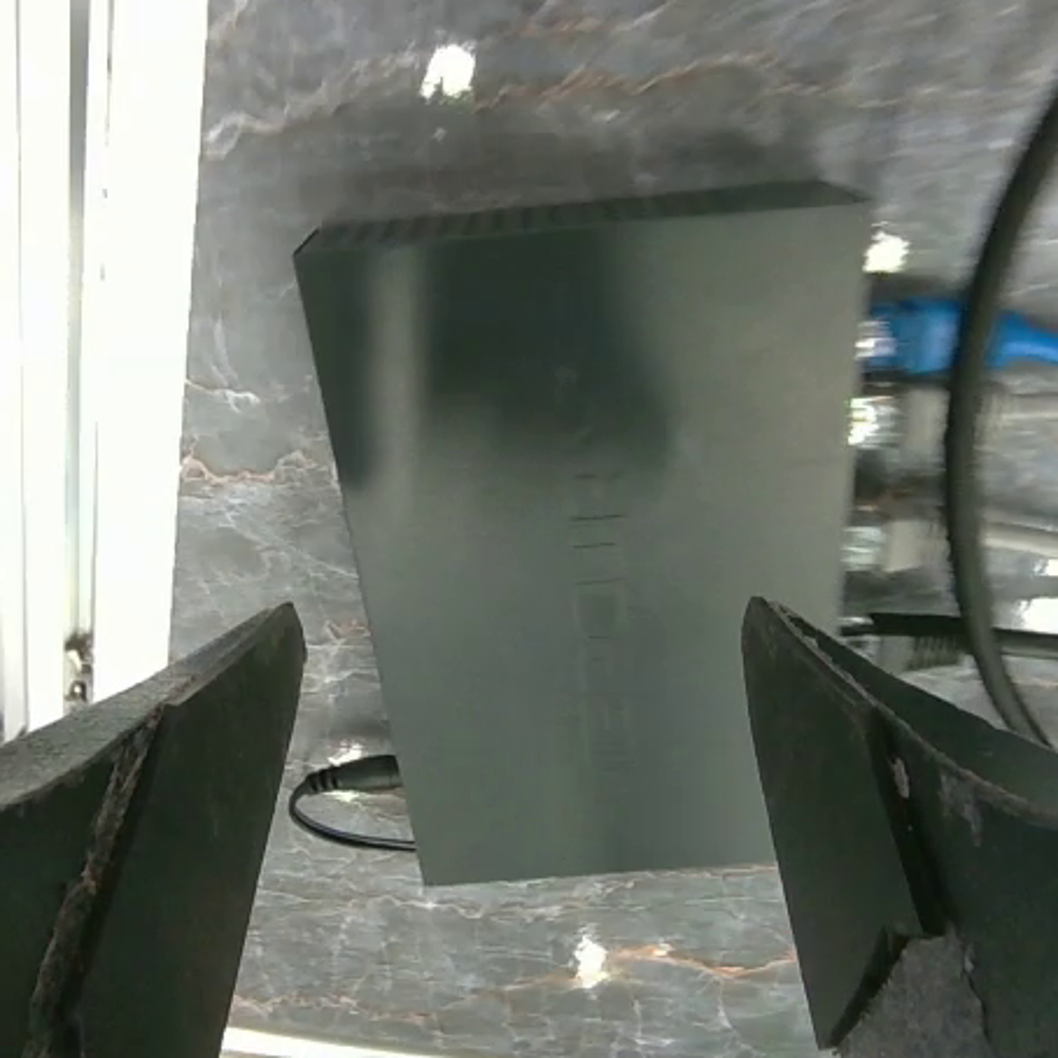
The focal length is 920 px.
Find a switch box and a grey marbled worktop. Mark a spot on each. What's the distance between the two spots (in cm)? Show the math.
Switch box: pixel (600, 532), depth ≈ 18.2 cm
Grey marbled worktop: pixel (541, 66), depth ≈ 16.5 cm
Offset across the image ≈ 8.6 cm
Depth offset = 18.2 - 16.5 = 1.7 cm
Distance = sqrt(offset across the image^2 + depth offset^2) = sqrt(8.6^2 + 1.7^2) = 8.8 cm
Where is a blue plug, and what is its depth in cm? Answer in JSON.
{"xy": [926, 332], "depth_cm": 18.7}
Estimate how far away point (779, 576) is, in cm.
18.8
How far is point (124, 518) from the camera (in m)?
0.210
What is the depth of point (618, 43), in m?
0.164
